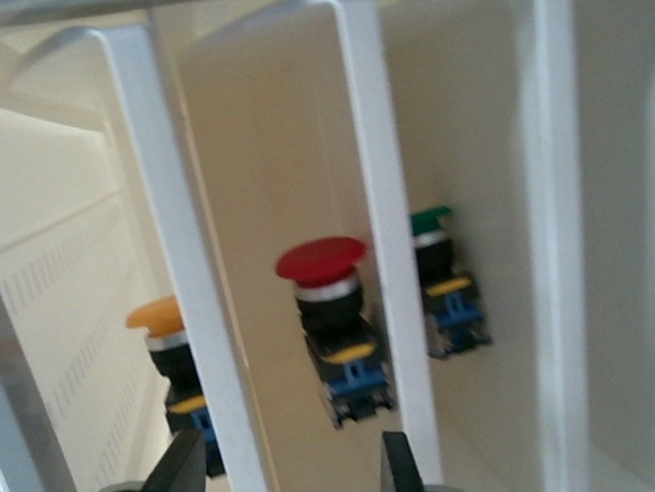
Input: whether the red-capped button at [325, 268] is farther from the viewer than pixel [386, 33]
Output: no
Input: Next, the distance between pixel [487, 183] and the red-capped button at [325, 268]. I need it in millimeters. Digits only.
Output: 88
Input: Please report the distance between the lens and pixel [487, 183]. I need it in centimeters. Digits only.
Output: 23.6
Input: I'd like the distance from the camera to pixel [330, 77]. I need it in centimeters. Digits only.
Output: 18.0
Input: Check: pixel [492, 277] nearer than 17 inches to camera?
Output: yes
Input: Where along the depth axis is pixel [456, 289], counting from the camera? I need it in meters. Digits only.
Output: 0.264
